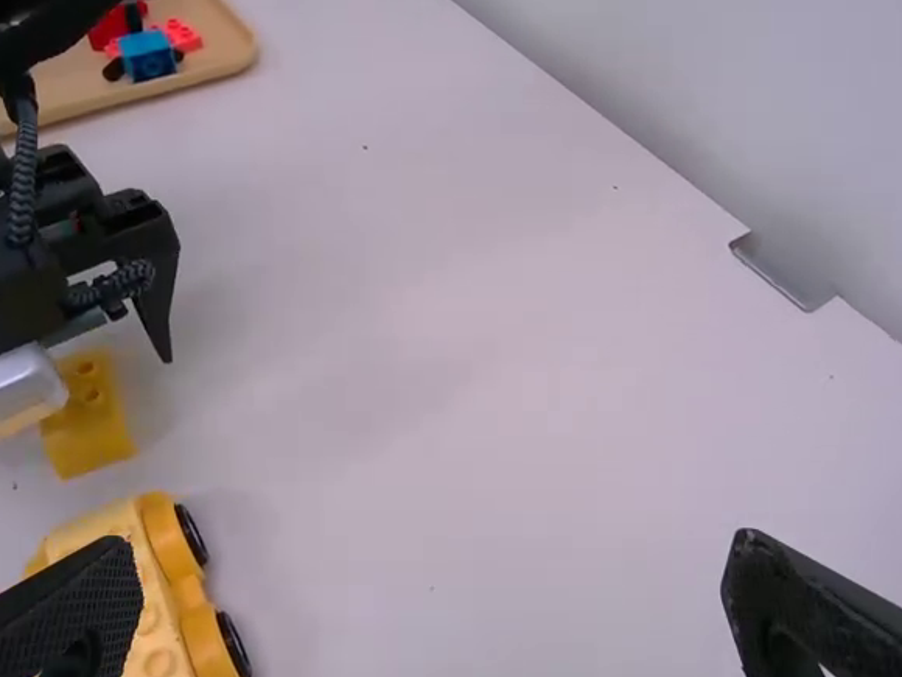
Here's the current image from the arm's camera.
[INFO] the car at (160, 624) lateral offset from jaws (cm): left 9.1
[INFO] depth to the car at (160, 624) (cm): 20.5
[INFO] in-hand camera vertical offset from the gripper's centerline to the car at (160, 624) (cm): down 10.3
